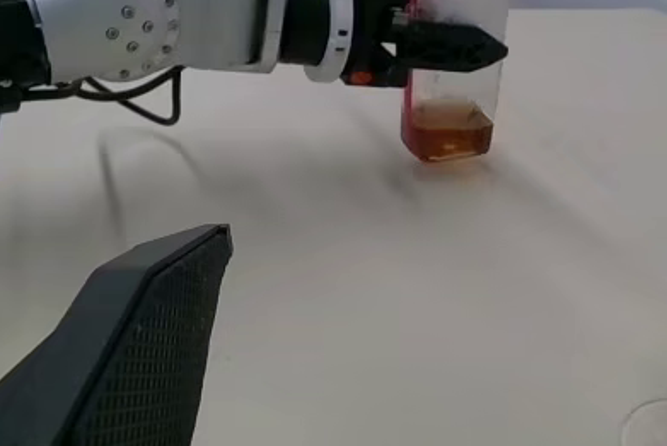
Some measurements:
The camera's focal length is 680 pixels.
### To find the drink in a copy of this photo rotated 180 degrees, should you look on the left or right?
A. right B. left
B. left

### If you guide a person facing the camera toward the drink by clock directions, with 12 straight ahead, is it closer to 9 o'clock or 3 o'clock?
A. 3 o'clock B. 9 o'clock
B. 9 o'clock

